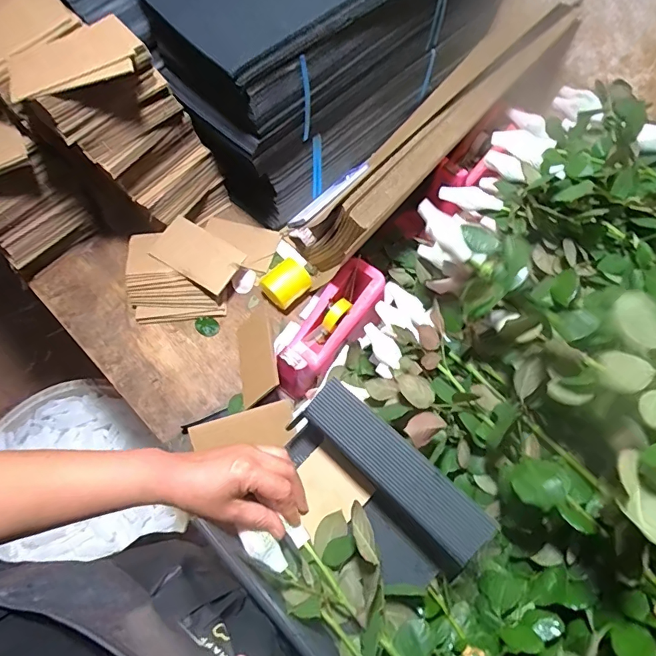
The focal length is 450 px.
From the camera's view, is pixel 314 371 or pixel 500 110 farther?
pixel 500 110

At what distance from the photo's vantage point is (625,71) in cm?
73.7

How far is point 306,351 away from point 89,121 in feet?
1.350

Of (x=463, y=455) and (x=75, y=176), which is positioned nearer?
(x=463, y=455)

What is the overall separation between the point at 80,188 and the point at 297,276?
39.0 cm

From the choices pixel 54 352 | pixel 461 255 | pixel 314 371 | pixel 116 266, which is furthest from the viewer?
pixel 54 352

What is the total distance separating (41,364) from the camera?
66.25 inches

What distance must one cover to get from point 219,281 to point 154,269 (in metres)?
0.108

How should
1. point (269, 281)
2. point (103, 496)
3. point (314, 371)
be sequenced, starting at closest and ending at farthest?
point (103, 496) → point (314, 371) → point (269, 281)

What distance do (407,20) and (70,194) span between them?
58.9cm

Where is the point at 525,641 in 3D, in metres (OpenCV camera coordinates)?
(0.188, 0.299, 0.430)

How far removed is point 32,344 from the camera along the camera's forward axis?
1.658m

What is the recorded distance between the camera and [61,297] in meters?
0.767

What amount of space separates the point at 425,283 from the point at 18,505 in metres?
0.575

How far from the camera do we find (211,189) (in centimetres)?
77.6

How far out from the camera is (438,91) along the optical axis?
0.838 metres

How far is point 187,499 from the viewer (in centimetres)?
43.7

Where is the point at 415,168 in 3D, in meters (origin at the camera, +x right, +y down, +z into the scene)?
(0.114, -0.210, 0.593)

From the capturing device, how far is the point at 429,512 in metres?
0.434

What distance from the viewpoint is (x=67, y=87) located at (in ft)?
1.800

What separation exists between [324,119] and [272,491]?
530 mm

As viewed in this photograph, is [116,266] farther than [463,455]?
Yes

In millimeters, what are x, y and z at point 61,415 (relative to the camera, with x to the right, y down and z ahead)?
(-681, 224, 1154)
